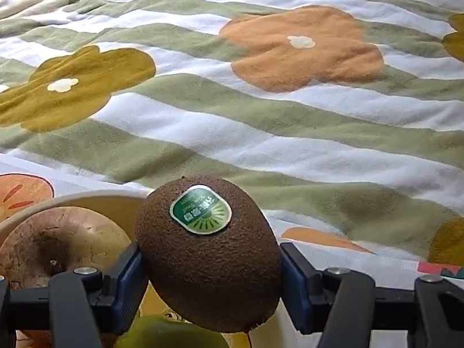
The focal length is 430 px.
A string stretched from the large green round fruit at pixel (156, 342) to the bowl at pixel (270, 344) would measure 62 millimetres.
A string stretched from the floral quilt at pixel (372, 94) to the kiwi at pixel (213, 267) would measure 563 millimetres.
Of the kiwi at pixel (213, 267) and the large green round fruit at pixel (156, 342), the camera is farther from the large green round fruit.
